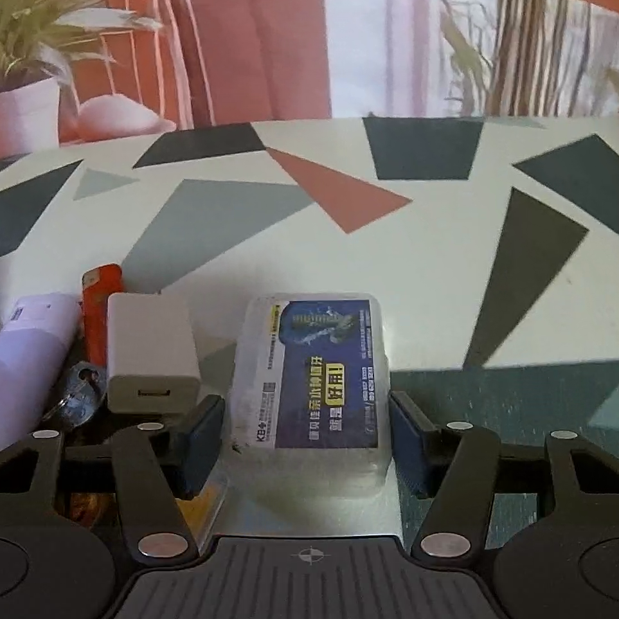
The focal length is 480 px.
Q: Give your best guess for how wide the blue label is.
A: 2.7 cm
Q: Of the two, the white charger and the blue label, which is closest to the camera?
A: the blue label
